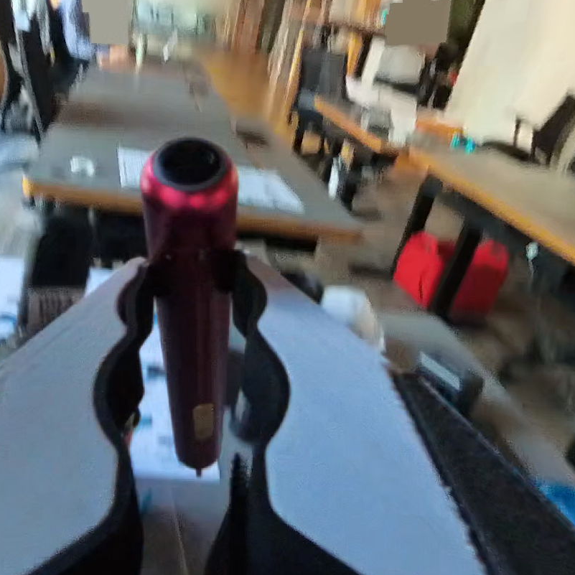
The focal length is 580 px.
* **the red pen-shaped screwdriver at x=187, y=219 camera depth:** 12.2cm
* **line length pixel x=510, y=356 to pixel x=395, y=424:** 287.7cm
* **pixel x=382, y=386 camera depth:** 9.5cm
* **real distance pixel x=382, y=386 to pixel x=1, y=464:** 5.8cm
* **viewer distance to pixel x=395, y=424:** 8.7cm
* **nearer of pixel x=16, y=459 and pixel x=166, y=226:** Pixel x=16, y=459
* **depth at pixel x=1, y=464:** 7.2cm
* **estimated depth of pixel x=370, y=487:** 7.6cm
